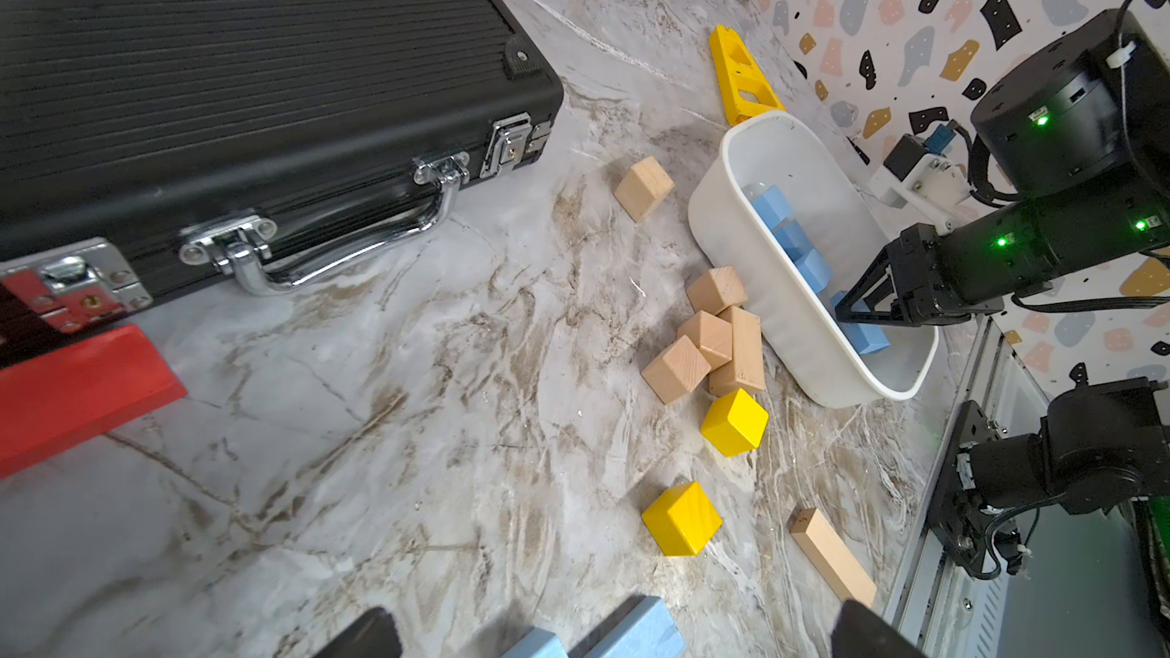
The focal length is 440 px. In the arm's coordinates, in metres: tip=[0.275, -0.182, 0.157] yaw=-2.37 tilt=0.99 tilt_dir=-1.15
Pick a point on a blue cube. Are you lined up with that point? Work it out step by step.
Blue cube: pixel (632, 656)
Spot straight below the gripper: (476, 610)
Gap right in the picture ≈ 0.080 m
Gap up in the picture ≈ -0.021 m
Picture right, in the arm's axes = (cos(yaw), sin(yaw)) = (cos(-2.37), sin(-2.37)) = (-0.717, -0.697)
Picture up, in the arm's axes = (-sin(yaw), cos(yaw)) = (0.697, -0.717)
Move = gap right * picture right + gap up * picture up = 0.080 * (-0.717, -0.697) + (-0.021) * (0.697, -0.717) = (-0.072, -0.041) m
Target = tip + move = (0.275, -0.182) + (-0.072, -0.041) = (0.203, -0.223) m
Distance to move = sqrt((-0.072)^2 + (-0.041)^2) = 0.083 m
Lined up (within 0.02 m)? 0.083 >= 0.02, so no
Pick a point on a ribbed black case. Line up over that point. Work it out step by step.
Ribbed black case: pixel (196, 99)
Spot straight below the gripper: (476, 610)
Gap right in the picture ≈ -0.142 m
Gap up in the picture ≈ 0.170 m
Picture right, in the arm's axes = (cos(yaw), sin(yaw)) = (cos(-2.37), sin(-2.37)) = (-0.717, -0.697)
Picture up, in the arm's axes = (-sin(yaw), cos(yaw)) = (0.697, -0.717)
Move = gap right * picture right + gap up * picture up = -0.142 * (-0.717, -0.697) + 0.170 * (0.697, -0.717) = (0.220, -0.023) m
Target = tip + move = (0.275, -0.182) + (0.220, -0.023) = (0.495, -0.205) m
Distance to move = sqrt(0.220^2 + (-0.023)^2) = 0.221 m
Lined up before moving (within 0.02 m)? 0.221 >= 0.02, so no
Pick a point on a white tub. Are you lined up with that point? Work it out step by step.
White tub: pixel (771, 148)
Spot straight below the gripper: (476, 610)
Gap right in the picture ≈ 0.217 m
Gap up in the picture ≈ 0.364 m
Picture right, in the arm's axes = (cos(yaw), sin(yaw)) = (cos(-2.37), sin(-2.37)) = (-0.717, -0.697)
Picture up, in the arm's axes = (-sin(yaw), cos(yaw)) = (0.697, -0.717)
Move = gap right * picture right + gap up * picture up = 0.217 * (-0.717, -0.697) + 0.364 * (0.697, -0.717) = (0.098, -0.412) m
Target = tip + move = (0.275, -0.182) + (0.098, -0.412) = (0.373, -0.594) m
Distance to move = sqrt(0.098^2 + (-0.412)^2) = 0.423 m
Lined up (within 0.02 m)? 0.423 >= 0.02, so no
